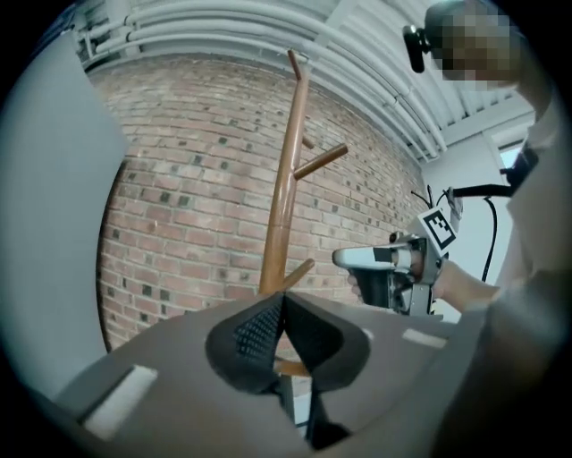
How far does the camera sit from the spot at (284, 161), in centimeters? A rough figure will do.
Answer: 20
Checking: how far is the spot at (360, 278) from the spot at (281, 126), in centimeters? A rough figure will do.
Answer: 75
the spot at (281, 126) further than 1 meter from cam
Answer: no
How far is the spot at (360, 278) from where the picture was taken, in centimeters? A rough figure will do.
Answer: 18
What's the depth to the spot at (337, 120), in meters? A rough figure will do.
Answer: 0.77
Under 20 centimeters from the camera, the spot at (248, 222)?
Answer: no
